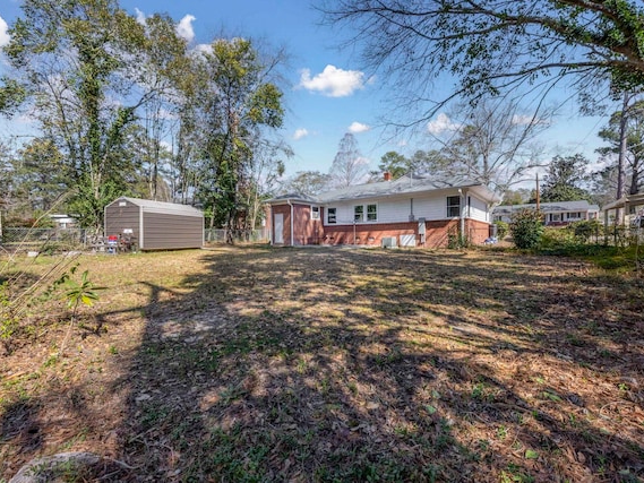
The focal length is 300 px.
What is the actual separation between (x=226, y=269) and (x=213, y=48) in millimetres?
16208

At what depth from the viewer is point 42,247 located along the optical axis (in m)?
3.38

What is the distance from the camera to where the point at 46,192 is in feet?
53.4

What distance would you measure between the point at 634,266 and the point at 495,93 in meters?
4.54

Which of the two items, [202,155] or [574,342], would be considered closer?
[574,342]

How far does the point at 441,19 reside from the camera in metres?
4.96

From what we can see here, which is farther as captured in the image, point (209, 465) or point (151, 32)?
point (151, 32)

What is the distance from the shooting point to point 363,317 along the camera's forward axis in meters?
4.13

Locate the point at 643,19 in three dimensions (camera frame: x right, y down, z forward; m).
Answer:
(4.45, -3.07, 4.10)

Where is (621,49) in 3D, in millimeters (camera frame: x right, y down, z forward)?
(4390, -2818, 4330)

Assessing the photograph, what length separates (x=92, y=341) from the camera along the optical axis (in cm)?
342

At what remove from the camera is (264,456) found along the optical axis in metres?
1.77

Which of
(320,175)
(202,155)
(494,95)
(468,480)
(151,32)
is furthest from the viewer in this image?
(320,175)

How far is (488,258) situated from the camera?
984 centimetres

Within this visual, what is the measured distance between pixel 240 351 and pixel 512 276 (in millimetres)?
6219

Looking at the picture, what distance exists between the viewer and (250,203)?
2584 cm

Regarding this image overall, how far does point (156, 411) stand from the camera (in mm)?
2181

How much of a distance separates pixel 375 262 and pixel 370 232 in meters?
7.51

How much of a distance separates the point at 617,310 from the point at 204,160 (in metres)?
22.8

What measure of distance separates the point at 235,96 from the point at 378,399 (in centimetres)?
2090

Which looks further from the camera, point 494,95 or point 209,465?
point 494,95

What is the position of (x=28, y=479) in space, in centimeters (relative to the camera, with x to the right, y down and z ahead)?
(-150, 121, 152)

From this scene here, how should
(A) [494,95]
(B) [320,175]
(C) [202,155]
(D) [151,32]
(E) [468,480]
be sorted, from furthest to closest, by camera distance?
(B) [320,175] > (C) [202,155] > (D) [151,32] > (A) [494,95] > (E) [468,480]
